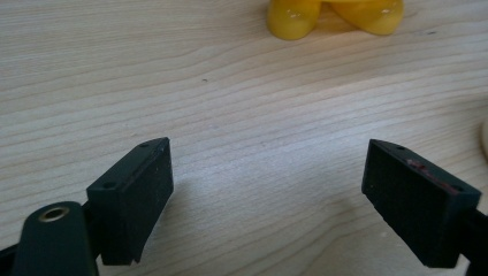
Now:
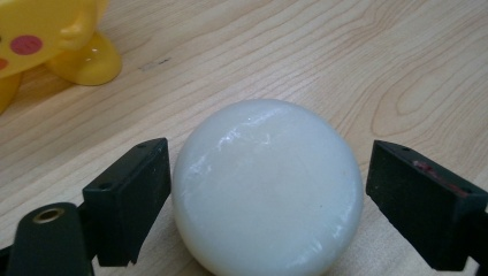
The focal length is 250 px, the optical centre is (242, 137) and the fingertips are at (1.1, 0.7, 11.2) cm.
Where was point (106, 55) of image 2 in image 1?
[399, 12]
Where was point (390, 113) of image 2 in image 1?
out of view
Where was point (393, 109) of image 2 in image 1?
out of view
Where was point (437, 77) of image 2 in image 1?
out of view
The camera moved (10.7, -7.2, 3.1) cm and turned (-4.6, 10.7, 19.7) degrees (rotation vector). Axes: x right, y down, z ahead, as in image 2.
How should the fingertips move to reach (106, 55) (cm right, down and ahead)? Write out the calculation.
Same point in image 1: (399, 12)
Lens distortion: small
Corrected for the turn = (399, 12) rotated by (4.6, -10.7, -19.7) degrees = (296, -40)
Disparity in x = 296 - 106 = 190 px
Pixels from centre = 296 - 242 = 54 px
Depth = (focal length * move right - pixels from centre * move ahead) / disparity = (250 * 10.7 - 54 * 3.1) / 190 = (2675 - 167.4) / 190 = 2507.6 / 190 = 13.2 cm
Right of the camera = (x - centre x) * depth / focal length = (106 - 242) * 13.2 / 250 = -7.2 cm
Down from the camera = (y - centre y) * depth / focal length = (55 - 137) * 13.2 / 250 = -4.3 cm
From the fingertips = (right, down, depth) - fingertips = (-7.2, -4.3, 13.2) - (1.1, 0.7, 11.2) = (-8.3, -5.0, 2.0) cm
Would the fingertips close on that exact spot? no
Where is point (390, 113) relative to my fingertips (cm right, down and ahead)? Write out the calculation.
Same point in image 1: out of view, so can't triangulate
Depth by eye: about 13.6 cm
Right of the camera = (x - centre x) * depth / focal length = (390 - 242) * 13.6 / 250 = 8.1 cm
Down from the camera = (y - centre y) * depth / focal length = (113 - 137) * 13.6 / 250 = -1.3 cm
From the fingertips = (right, down, depth) - fingertips = (8.1, -1.3, 13.6) - (1.1, 0.7, 11.2) = (7.0, -2.0, 2.4) cm
Would the fingertips close on that exact spot? no
